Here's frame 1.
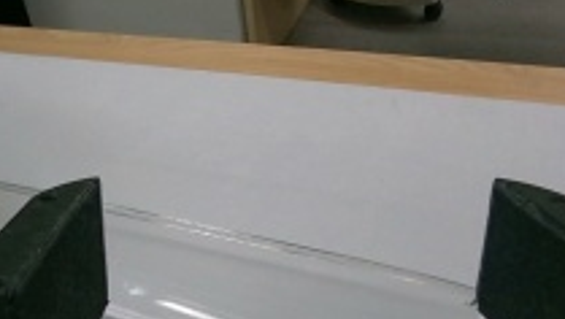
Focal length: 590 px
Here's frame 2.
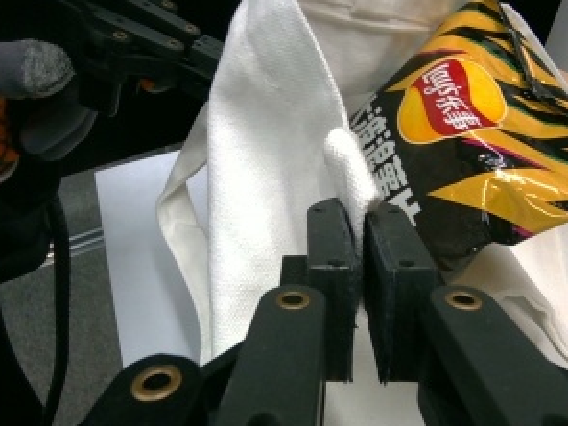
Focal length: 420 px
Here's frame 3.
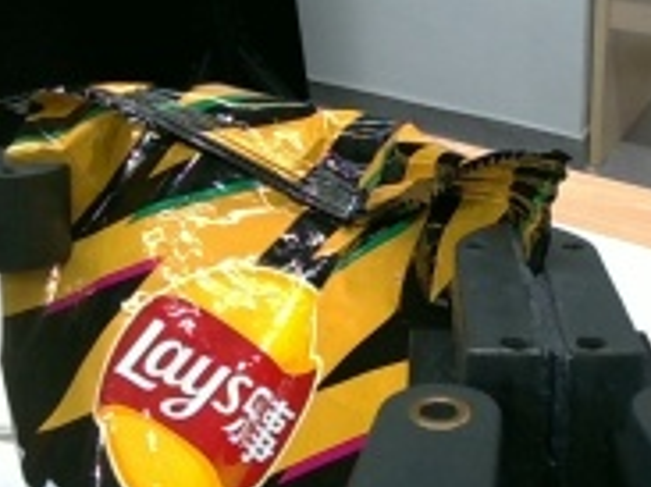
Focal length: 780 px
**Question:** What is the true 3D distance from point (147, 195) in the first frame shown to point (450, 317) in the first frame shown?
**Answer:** about 19.7 centimeters

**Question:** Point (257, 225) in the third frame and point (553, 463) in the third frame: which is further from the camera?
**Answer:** point (257, 225) in the third frame

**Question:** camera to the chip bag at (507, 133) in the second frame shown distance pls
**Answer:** about 16.1 centimeters

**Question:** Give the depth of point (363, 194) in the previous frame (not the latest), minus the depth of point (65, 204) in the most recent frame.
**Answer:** -7.9 centimeters

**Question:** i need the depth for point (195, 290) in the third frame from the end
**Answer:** about 30.7 centimeters

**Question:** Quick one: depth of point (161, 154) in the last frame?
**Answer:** about 18.2 centimeters

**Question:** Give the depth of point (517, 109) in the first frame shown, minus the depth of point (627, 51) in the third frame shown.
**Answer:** -114.8 centimeters

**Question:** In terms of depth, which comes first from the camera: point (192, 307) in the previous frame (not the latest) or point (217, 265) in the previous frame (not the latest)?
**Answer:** point (217, 265) in the previous frame (not the latest)

